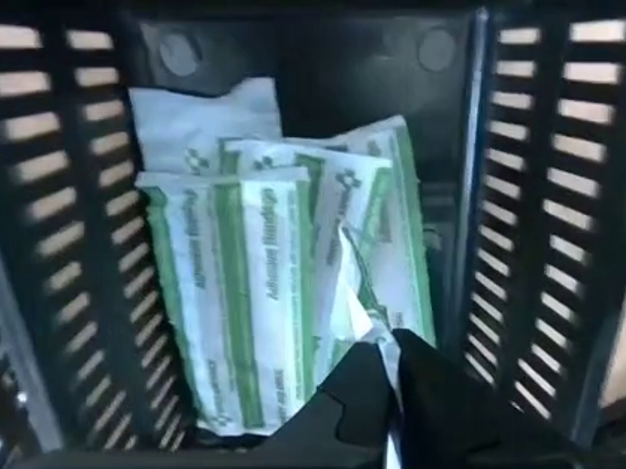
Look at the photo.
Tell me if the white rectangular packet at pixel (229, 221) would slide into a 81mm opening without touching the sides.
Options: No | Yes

Yes

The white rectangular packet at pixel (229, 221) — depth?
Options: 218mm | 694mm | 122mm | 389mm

122mm

